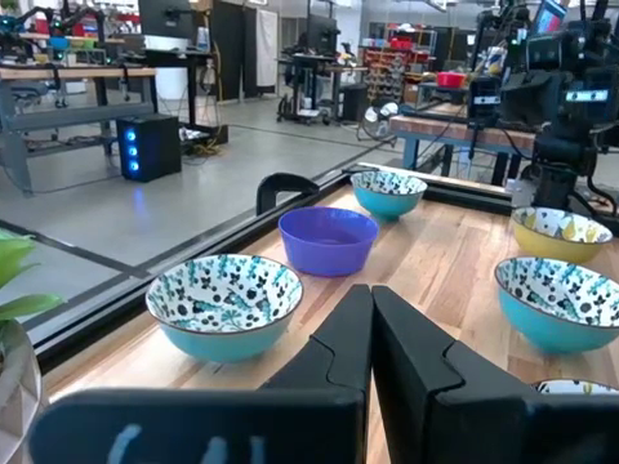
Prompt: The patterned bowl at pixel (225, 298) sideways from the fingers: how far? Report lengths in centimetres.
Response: 11.3 centimetres to the left

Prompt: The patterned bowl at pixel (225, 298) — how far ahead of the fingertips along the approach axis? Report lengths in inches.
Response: 9.4 inches

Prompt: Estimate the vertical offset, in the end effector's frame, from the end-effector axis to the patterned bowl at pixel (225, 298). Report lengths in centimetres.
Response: 12.6 centimetres down

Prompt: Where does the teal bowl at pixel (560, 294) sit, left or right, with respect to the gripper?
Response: Right

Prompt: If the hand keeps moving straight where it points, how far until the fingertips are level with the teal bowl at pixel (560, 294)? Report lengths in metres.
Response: 0.277 metres

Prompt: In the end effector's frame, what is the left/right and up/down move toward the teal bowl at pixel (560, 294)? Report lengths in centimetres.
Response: 21.2 centimetres to the right; 14.2 centimetres down

